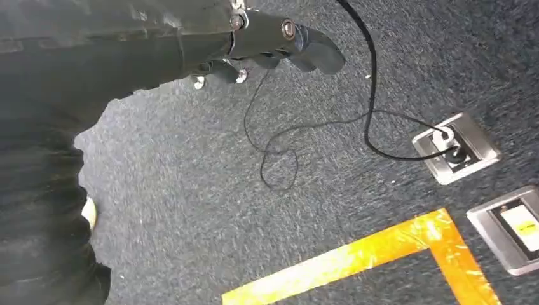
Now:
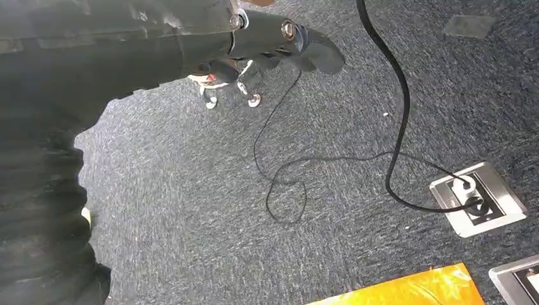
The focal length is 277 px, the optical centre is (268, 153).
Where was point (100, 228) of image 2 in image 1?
[105, 215]
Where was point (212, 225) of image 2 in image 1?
[211, 200]
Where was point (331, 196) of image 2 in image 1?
[321, 160]
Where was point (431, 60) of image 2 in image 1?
[409, 18]
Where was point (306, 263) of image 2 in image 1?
[302, 225]
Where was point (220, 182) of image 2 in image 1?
[214, 159]
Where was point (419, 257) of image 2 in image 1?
[405, 207]
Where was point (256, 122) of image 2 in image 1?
[244, 98]
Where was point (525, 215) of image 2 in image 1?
[499, 158]
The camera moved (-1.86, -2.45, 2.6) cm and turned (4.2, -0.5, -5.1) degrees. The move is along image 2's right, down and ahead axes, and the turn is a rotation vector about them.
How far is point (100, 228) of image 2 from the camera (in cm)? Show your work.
Match in image 1: (105, 215)
Lens distortion: small
Corrected for the turn = (105, 215) rotated by (-4.2, 0.5, 5.1) degrees = (100, 221)
Parallax in y = 221 - 228 = -7 px, too small to triangulate
Depth by eye: about 123.1 cm
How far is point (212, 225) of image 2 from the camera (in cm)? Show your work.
Match in image 1: (211, 200)
Lens distortion: small
Corrected for the turn = (211, 200) rotated by (-4.2, 0.5, 5.1) degrees = (208, 216)
Parallax in y = 216 - 225 = -9 px, too small to triangulate
Depth by eye: about 87.9 cm
